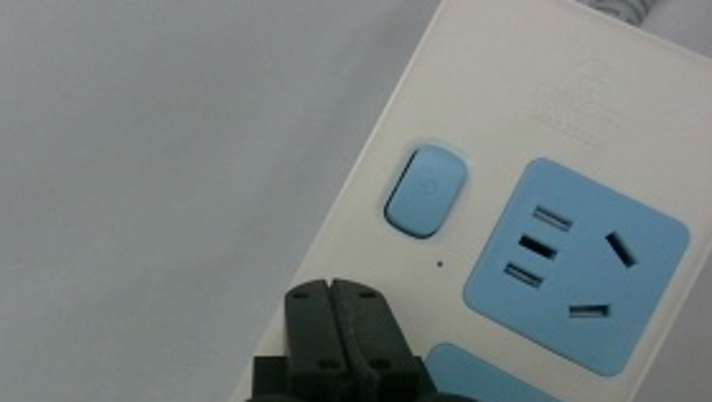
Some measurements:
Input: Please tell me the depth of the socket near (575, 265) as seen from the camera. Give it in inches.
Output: 4.3
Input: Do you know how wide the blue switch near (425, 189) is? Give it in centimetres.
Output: 1.1
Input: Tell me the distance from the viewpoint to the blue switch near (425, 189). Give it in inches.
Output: 4.4
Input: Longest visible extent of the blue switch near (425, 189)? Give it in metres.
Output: 0.019
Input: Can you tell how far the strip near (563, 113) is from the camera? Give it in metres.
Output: 0.111
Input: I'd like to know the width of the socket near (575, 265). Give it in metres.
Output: 0.034
